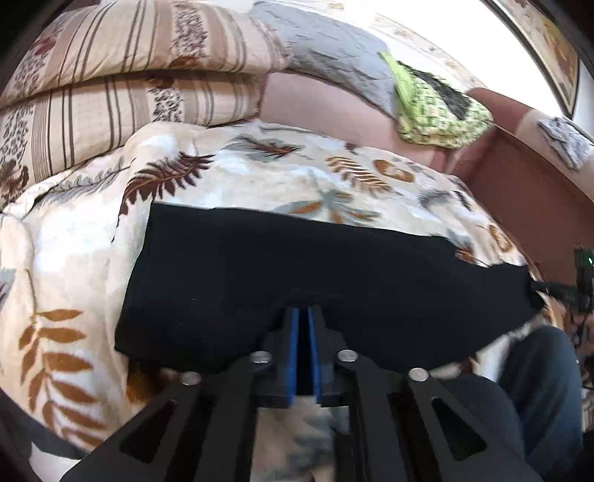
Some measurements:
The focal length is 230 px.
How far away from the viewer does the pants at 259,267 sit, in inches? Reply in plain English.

The camera sees the pants at 259,267 at a depth of 6.1 in.

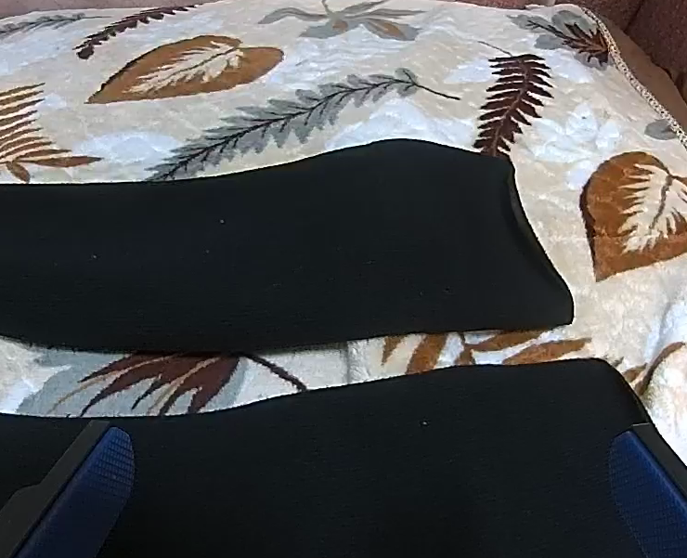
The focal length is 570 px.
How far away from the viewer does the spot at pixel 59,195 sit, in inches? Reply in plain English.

The camera sees the spot at pixel 59,195 at a depth of 10.8 in.

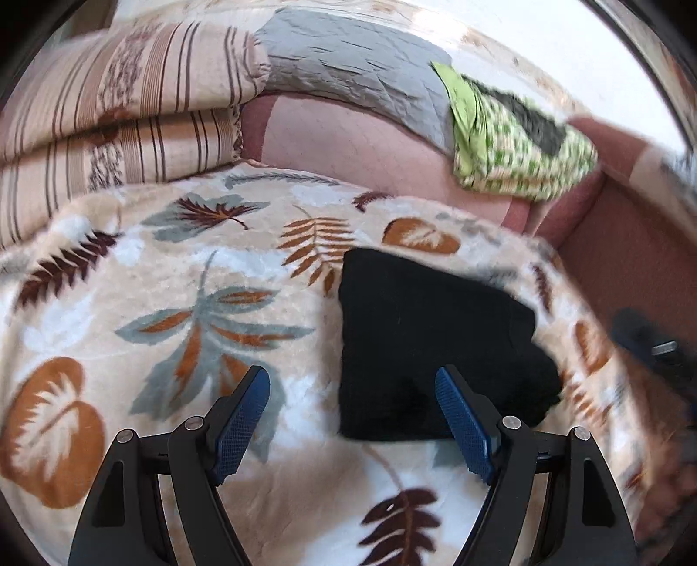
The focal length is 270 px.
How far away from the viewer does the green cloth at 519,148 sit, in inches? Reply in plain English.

The camera sees the green cloth at 519,148 at a depth of 19.6 in.

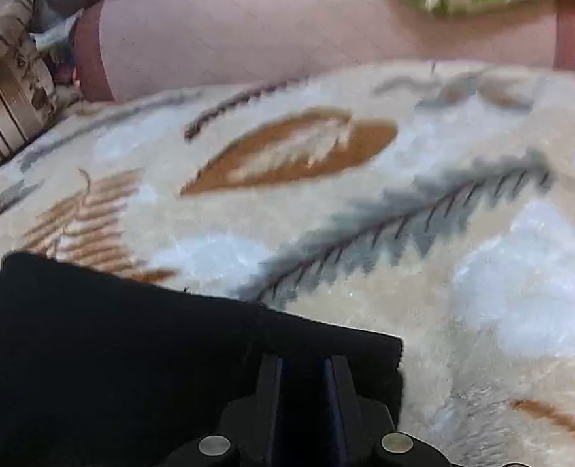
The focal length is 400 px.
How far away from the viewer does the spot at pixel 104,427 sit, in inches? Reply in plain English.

The camera sees the spot at pixel 104,427 at a depth of 4.5 in.

